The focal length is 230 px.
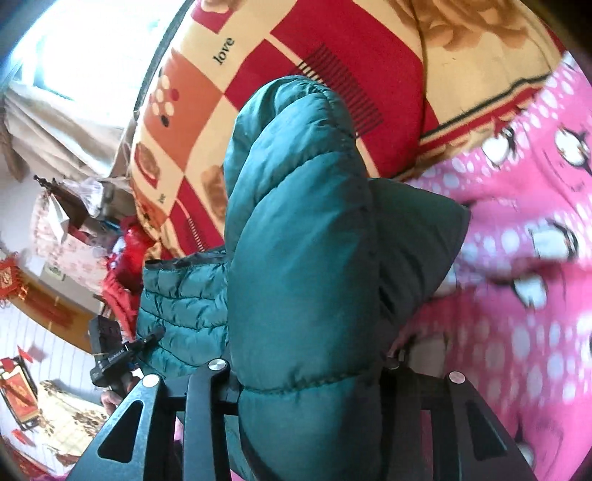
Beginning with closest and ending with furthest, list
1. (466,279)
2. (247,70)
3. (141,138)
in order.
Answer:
(466,279) → (247,70) → (141,138)

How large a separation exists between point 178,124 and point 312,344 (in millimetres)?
521

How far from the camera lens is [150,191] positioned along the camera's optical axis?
0.615 m

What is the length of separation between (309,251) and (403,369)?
57 millimetres

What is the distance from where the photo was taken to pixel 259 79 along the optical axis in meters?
0.257

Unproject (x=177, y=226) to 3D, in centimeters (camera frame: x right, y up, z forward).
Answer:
(-39.8, 11.9, 67.1)

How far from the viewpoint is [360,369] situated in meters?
0.061

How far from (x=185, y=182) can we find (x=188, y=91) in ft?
0.799

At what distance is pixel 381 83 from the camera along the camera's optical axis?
194 mm

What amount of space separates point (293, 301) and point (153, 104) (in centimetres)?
60.5

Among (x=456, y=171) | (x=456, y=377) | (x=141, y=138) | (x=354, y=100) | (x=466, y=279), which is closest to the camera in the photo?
(x=456, y=377)

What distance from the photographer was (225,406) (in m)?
0.067

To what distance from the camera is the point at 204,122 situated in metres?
0.350

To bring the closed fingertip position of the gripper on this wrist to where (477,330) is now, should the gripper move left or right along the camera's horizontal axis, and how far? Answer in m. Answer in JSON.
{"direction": "right", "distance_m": 0.136}

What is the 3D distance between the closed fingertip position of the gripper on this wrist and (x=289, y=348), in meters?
0.066

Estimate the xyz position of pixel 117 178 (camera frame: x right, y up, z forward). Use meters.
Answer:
(-0.814, 0.378, 0.736)

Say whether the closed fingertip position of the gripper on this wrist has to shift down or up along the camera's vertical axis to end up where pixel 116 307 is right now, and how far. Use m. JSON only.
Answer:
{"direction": "down", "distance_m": 0.136}

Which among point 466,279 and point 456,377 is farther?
point 466,279

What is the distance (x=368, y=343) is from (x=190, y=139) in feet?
1.647

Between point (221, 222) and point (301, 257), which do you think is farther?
point (221, 222)

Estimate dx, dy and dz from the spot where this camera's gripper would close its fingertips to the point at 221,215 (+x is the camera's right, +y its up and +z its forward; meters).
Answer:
(-0.170, 0.141, 0.351)

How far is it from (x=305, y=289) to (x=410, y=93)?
0.867 feet

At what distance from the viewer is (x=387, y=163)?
0.817 feet

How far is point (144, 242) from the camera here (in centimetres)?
78.9

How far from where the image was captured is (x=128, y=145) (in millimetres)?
641

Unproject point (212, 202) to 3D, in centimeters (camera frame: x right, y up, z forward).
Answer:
(-19.3, 13.6, 47.8)
